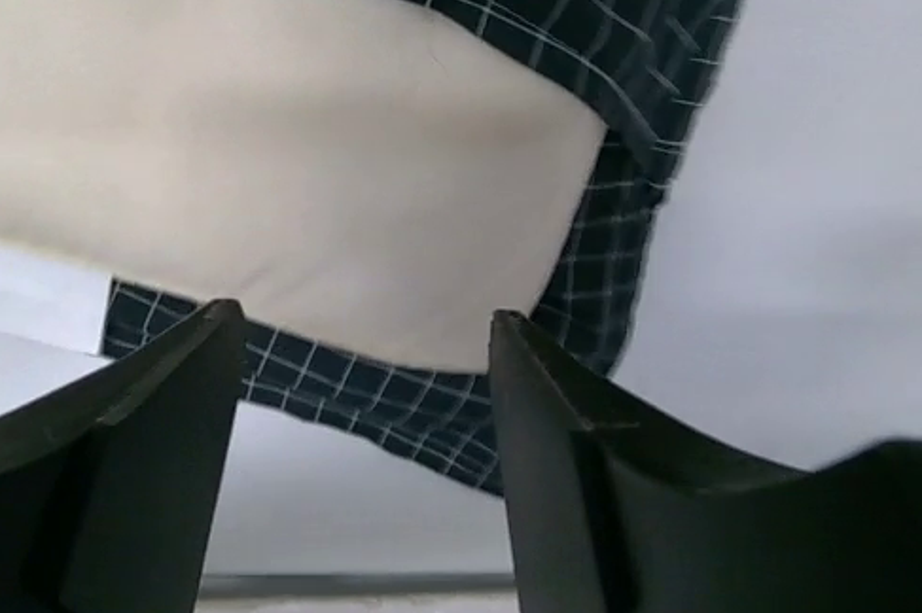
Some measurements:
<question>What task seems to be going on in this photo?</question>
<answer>Handling or arranging fabric</answer>
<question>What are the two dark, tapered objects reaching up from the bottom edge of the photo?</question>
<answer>Gripper fingers</answer>
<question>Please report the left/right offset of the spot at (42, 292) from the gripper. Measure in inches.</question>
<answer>It's 5.5 inches to the left.</answer>
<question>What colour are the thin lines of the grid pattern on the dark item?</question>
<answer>The thin lines are white.</answer>
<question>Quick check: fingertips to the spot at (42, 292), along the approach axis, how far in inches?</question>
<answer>Still 3.8 inches.</answer>
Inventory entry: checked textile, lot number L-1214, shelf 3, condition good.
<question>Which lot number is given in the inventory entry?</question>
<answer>L-1214</answer>
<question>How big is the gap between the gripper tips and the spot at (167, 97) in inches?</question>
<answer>3.9 inches.</answer>
